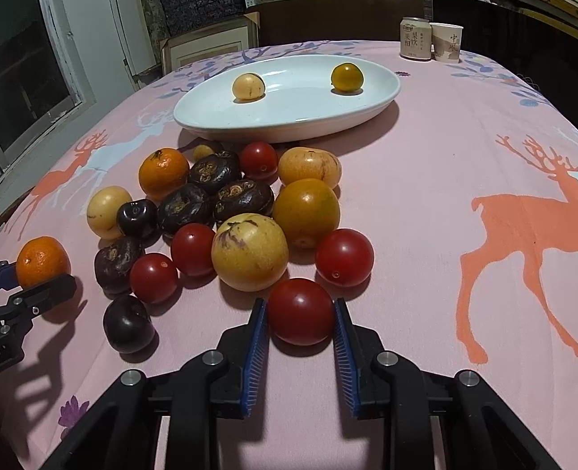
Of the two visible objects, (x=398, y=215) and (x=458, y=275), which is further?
(x=398, y=215)

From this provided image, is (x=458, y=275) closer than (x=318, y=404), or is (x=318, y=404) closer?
(x=318, y=404)

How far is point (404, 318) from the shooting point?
121 millimetres

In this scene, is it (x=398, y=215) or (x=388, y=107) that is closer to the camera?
(x=398, y=215)

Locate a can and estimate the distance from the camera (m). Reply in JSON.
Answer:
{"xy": [416, 40], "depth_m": 0.390}

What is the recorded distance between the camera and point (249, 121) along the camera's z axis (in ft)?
0.903

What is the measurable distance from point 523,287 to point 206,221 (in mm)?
200

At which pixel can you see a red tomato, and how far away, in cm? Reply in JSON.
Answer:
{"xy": [300, 311], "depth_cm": 10.9}

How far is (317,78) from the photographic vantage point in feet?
1.119

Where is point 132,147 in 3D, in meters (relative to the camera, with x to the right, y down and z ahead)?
(-0.210, -0.116, 0.312)

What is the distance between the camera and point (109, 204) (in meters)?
0.176

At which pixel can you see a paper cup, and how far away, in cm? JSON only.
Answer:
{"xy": [447, 42], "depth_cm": 37.4}

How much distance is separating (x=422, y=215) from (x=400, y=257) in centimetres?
3.9

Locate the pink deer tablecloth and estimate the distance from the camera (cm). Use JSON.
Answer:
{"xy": [501, 134], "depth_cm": 21.4}

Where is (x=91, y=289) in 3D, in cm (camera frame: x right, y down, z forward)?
(-14.8, 4.0, 16.4)

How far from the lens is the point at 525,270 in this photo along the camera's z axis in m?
0.119

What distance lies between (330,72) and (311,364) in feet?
1.209

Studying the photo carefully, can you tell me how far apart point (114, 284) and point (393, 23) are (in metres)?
1.440

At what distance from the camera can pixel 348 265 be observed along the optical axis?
0.405 ft

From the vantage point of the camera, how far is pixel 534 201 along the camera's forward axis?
0.493ft

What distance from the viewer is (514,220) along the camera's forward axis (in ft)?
0.474
